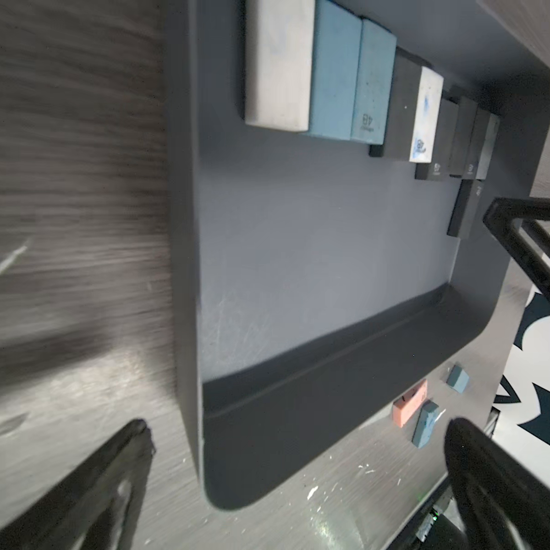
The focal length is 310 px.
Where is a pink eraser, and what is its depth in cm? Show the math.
Pixel: (414, 404)
Edge pixels: (393, 420), (426, 382)
Apparent size = sqrt((426 - 393)^2 + (420 - 382)^2) = 50 px
True size ≈ 4.9 cm
Distance = focal length * true size / apparent size = 310 * 4.9 / 50 = 30.4 cm
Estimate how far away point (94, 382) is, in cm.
11.0
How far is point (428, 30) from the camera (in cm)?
14.2
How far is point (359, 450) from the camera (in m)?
0.272
